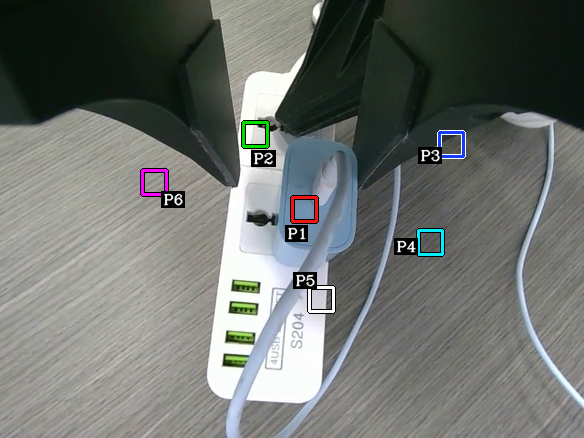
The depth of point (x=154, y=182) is 19.6 cm.
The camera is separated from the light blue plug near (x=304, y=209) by 12.8 cm.
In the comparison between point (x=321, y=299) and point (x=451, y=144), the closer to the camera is point (x=321, y=299).
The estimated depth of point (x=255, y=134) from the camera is 20.0 cm.
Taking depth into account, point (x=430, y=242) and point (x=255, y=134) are 11.7 cm apart.
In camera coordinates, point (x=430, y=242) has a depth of 20.5 cm.
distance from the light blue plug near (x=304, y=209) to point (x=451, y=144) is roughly 14.3 cm
